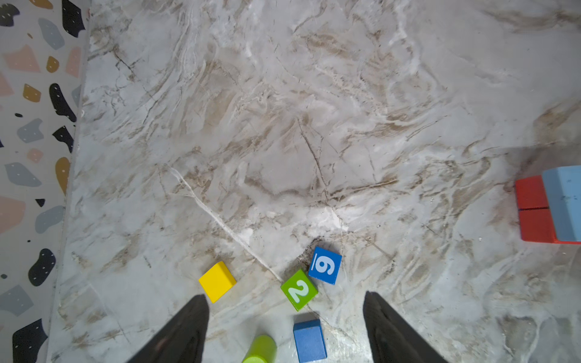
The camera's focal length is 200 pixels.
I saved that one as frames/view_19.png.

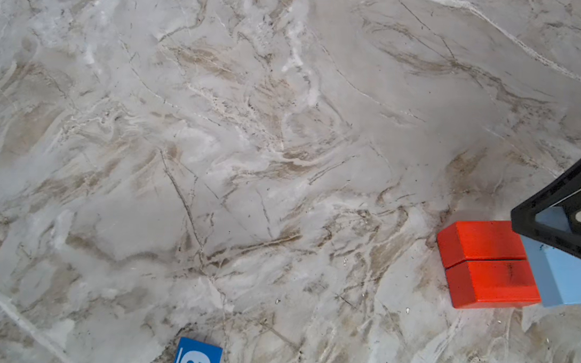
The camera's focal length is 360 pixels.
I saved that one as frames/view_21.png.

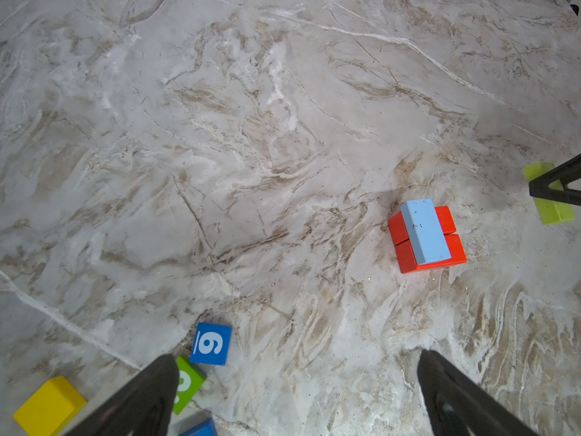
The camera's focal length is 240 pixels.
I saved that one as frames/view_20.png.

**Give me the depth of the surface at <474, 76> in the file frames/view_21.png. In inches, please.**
16.6

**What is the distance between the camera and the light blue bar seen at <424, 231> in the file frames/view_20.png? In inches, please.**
9.4

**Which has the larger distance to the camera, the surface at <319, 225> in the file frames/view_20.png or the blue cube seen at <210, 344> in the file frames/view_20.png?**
surface at <319, 225> in the file frames/view_20.png

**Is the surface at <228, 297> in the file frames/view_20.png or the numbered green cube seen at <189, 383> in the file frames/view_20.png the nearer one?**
numbered green cube seen at <189, 383> in the file frames/view_20.png

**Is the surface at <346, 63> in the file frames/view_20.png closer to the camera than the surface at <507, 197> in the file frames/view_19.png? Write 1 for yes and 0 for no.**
0

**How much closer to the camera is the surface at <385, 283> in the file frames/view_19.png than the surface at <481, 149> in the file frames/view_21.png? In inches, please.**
6.0

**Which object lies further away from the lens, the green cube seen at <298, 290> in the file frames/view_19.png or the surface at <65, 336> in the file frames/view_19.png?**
surface at <65, 336> in the file frames/view_19.png

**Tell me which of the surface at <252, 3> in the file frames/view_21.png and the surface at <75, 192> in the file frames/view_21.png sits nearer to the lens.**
surface at <75, 192> in the file frames/view_21.png

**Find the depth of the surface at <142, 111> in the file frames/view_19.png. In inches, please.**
11.6

